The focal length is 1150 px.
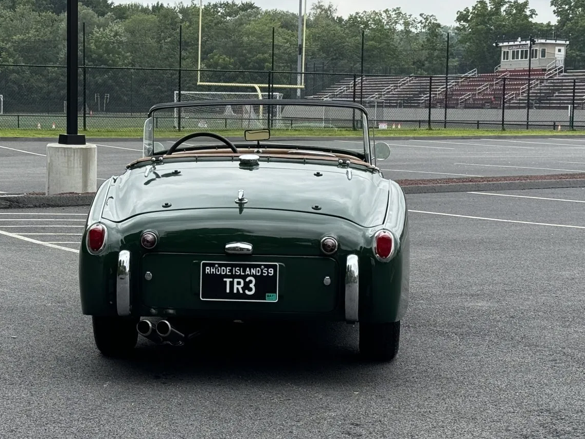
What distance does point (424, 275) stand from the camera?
9.08 meters

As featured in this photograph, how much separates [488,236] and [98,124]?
40.5 meters

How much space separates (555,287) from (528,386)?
307 centimetres

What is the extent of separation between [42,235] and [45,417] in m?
6.67

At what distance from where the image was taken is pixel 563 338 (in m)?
6.75

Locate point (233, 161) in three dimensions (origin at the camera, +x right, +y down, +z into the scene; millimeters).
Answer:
(-342, -333, 6634)

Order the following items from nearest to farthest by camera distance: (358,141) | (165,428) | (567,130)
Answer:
(165,428) → (358,141) → (567,130)

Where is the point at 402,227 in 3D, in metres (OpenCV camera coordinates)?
(0.55, 0.04, 5.80)

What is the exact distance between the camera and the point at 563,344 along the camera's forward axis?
6587 millimetres

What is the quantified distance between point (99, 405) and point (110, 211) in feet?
3.79

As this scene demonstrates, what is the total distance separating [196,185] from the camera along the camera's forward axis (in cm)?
598

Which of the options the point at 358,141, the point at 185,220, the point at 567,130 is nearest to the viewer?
the point at 185,220

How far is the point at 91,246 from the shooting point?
5.62 m

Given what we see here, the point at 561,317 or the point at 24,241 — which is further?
the point at 24,241

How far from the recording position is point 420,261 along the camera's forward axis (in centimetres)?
984

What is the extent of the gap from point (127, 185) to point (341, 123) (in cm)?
425

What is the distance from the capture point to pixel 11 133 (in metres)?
38.5

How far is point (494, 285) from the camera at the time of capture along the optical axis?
8616 millimetres

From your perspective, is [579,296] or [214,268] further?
[579,296]

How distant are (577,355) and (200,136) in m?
2.55

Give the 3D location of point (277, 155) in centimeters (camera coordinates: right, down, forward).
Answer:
(-9, -38, 687)

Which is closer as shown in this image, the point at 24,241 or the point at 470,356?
the point at 470,356

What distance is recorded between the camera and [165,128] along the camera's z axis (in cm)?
884
